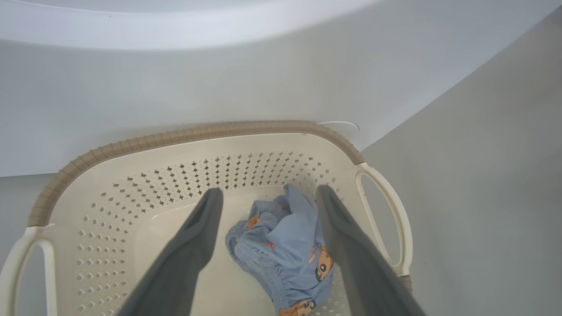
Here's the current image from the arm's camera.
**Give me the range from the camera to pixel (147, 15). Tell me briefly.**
Depth: 13.2cm.

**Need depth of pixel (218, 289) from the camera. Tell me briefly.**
29.2cm from the camera.

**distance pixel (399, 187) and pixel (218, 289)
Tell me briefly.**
31.5cm

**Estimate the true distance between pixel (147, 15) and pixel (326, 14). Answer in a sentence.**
The distance is about 10.8cm.

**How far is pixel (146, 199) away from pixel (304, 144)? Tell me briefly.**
About 19.4cm, straight-line.

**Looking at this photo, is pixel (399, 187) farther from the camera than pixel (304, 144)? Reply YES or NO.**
YES

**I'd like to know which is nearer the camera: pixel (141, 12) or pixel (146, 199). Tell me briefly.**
Pixel (141, 12), by the look of it.

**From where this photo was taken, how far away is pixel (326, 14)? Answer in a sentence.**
Its depth is about 14.4cm.

